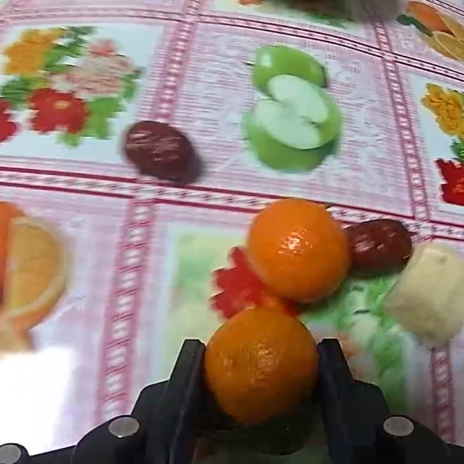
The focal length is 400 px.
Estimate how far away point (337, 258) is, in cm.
12.9
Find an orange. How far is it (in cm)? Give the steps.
Location: (259, 359)
Opposite edges: (213, 394), (310, 332)
Size in pixels = √((310 - 213)² + (394 - 332)²) = 115 px
Real size ≈ 3.2 cm
Depth = focal length · real size / size in pixels = 400 · 3.2 / 115 = 11.1 cm
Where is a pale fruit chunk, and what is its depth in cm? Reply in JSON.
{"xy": [429, 301], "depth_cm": 13.1}
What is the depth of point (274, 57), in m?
0.205
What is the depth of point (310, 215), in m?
0.127
